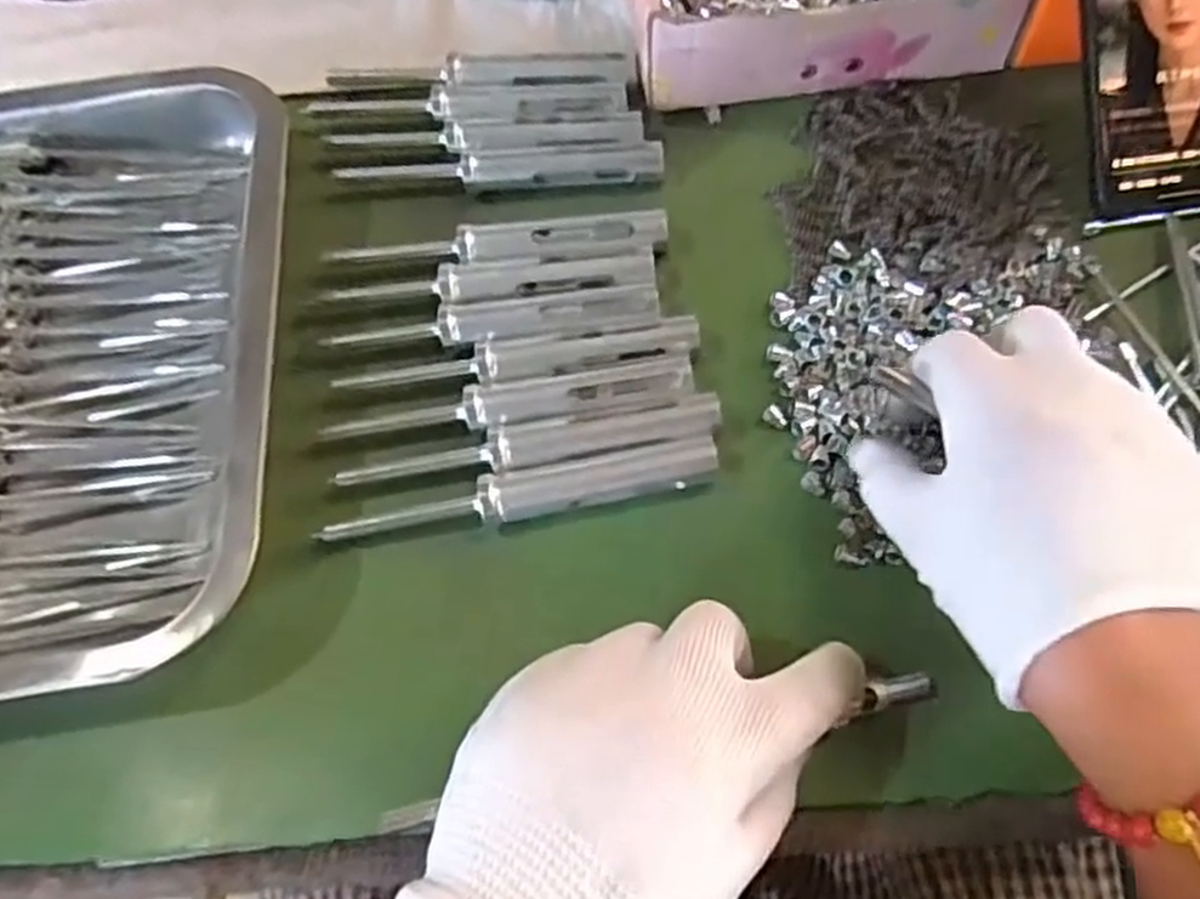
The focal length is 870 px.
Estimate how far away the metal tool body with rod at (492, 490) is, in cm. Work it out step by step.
Edge pixels: (315, 533), (718, 459)
True size: about 15.1 cm
Size in the image = sqrt((718 - 315)^2 + (533 - 459)^2) = 410 px
Depth = focal length * true size / size in the image = 870 * 15.1 / 410 = 32.0 cm
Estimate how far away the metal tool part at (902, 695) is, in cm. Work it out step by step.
Edge pixels: (862, 703), (935, 686)
True size: about 2.6 cm
Size in the image = sqrt((935 - 862)^2 + (703 - 686)^2) = 75 px
Depth = focal length * true size / size in the image = 870 * 2.6 / 75 = 30.2 cm
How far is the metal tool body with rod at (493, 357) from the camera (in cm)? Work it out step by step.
Edge pixels: (332, 387), (699, 332)
True size: about 14.8 cm
Size in the image = sqrt((699 - 332)^2 + (387 - 332)^2) = 371 px
Depth = focal length * true size / size in the image = 870 * 14.8 / 371 = 34.7 cm
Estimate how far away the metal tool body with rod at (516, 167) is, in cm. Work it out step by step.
Edge pixels: (341, 184), (664, 161)
True size: about 14.4 cm
Size in the image = sqrt((664 - 341)^2 + (184 - 161)^2) = 324 px
Depth = focal length * true size / size in the image = 870 * 14.4 / 324 = 38.7 cm
